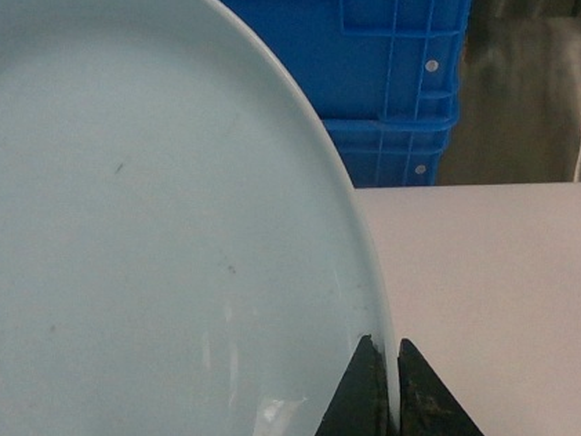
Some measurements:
the tray near (x=91, y=275) depth (from camera) ... 13.5 cm
depth of the spot at pixel (x=119, y=116) ... 13.2 cm
range the spot at pixel (x=373, y=298) to the tray near (x=91, y=275) ... 7.6 cm
the spot at pixel (x=195, y=204) → the spot at pixel (x=240, y=215) length ... 1.2 cm
